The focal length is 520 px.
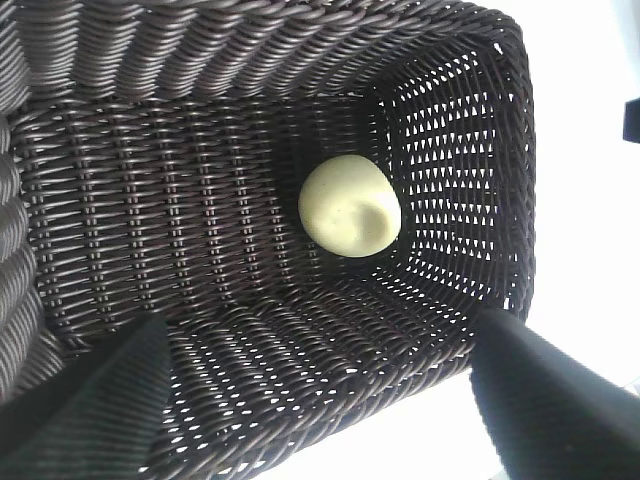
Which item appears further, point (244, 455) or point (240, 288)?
point (240, 288)

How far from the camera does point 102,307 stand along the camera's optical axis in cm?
26.2

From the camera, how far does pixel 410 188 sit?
355 mm

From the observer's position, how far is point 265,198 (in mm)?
310

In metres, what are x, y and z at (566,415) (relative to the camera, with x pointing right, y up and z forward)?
(0.037, -0.029, 0.080)

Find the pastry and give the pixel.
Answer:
(351, 207)

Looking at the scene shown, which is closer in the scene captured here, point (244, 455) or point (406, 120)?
point (244, 455)

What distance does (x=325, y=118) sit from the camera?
332 mm

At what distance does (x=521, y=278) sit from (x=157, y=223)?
0.205m

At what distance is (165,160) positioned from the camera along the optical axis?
0.901ft

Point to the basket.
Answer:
(251, 69)

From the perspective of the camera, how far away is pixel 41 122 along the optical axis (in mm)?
243

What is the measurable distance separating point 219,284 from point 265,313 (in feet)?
0.104

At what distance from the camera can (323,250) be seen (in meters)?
0.339

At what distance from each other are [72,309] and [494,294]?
23.2 cm

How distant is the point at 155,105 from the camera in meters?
0.271

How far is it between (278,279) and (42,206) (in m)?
0.137

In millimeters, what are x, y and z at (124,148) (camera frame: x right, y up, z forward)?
(-102, 40, 263)
